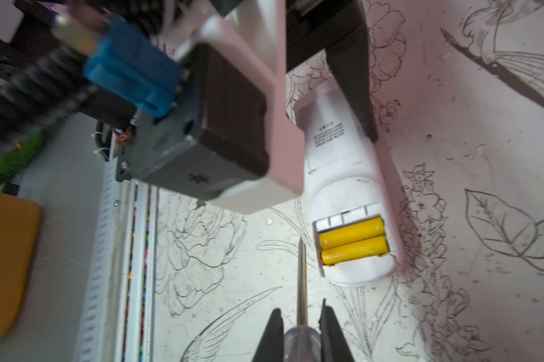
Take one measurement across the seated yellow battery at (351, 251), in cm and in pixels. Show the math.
Real size ≈ 4.2 cm
Edge pixels: (322, 259), (387, 243)
Size in the image = √((387 − 322)² + (259 − 243)²) = 67 px
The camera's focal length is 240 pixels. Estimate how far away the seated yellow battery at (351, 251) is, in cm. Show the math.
Depth = focal length × real size / size in the image = 240 × 4.2 / 67 = 15.0 cm
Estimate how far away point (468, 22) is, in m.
0.170
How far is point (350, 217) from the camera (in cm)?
15.6
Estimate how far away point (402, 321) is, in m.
0.142
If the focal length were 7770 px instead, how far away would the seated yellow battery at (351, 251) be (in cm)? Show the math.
Depth = focal length × real size / size in the image = 7770 × 4.2 / 67 = 487.1 cm
